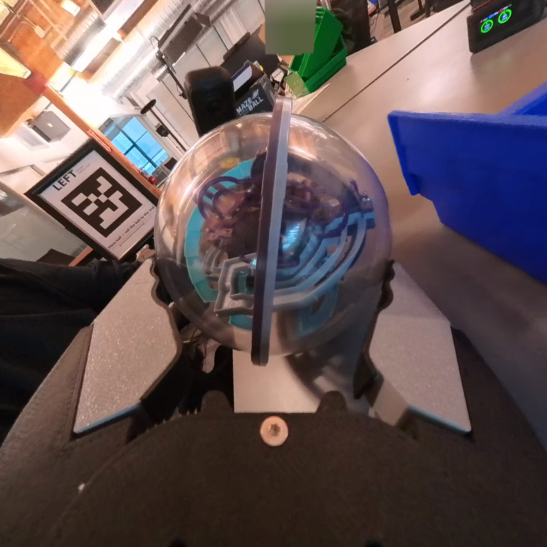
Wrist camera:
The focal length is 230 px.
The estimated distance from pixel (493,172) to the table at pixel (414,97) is 395 mm.
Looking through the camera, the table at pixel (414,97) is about 381 mm away.
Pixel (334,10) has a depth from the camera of 1691 mm.
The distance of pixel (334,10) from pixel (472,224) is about 2474 mm.
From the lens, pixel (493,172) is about 103 mm away.
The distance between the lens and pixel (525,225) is 109 mm.
